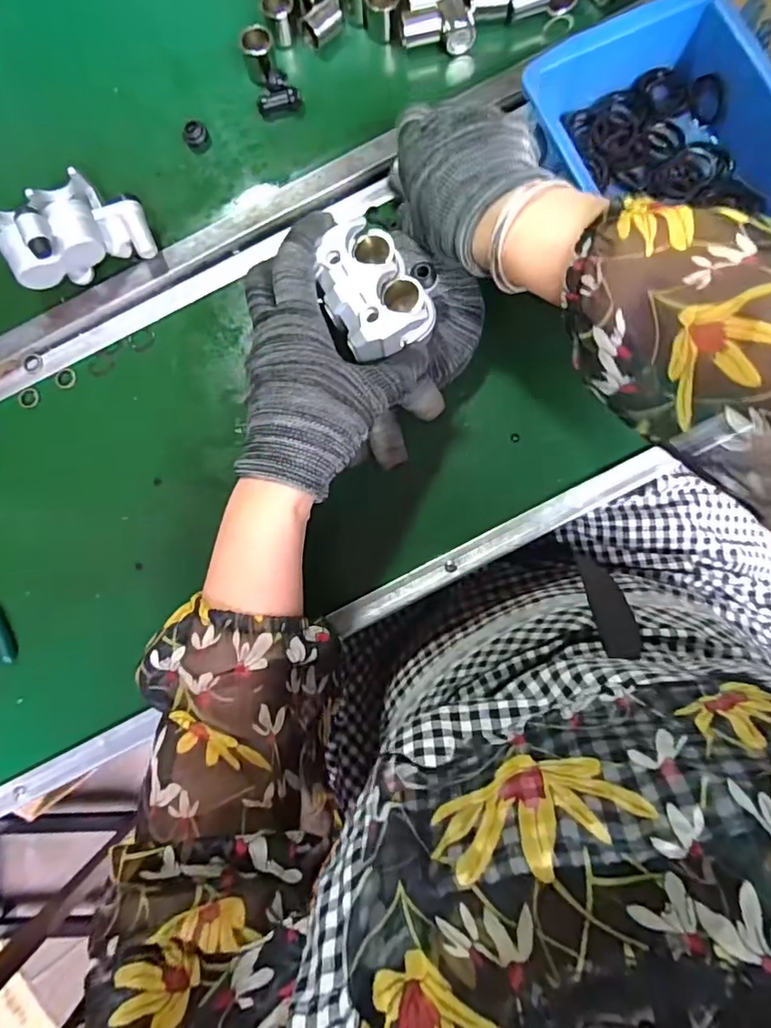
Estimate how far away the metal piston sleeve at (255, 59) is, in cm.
42.1
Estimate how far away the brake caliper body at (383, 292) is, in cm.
32.3
